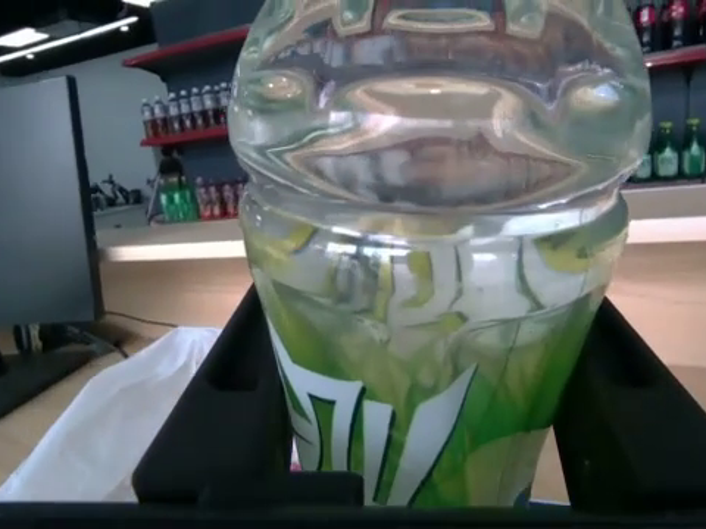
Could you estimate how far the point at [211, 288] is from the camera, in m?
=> 0.666 metres
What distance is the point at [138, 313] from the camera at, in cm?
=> 72.5 centimetres
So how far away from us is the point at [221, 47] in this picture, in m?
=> 1.921 metres
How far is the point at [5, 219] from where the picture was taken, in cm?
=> 60.9 centimetres
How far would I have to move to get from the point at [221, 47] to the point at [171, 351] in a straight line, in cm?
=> 178.6 centimetres
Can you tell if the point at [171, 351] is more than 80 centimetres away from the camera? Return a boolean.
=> false
